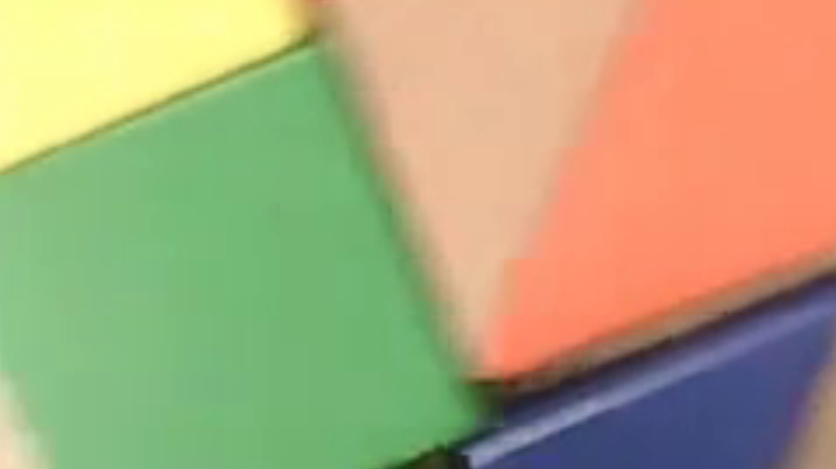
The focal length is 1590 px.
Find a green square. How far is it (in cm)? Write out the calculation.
Pixel: (197, 292)
Edge pixels: (17, 398), (397, 235)
Apparent size = sqrt((397 - 17)**2 + (398 - 235)**2) = 413 px
Actual size ~ 3.5 cm
Distance = focal length * actual size / apparent size = 1590 * 3.5 / 413 = 13.5 cm
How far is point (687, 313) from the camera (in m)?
0.139
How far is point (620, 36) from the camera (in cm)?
13.4
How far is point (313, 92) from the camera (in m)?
0.132
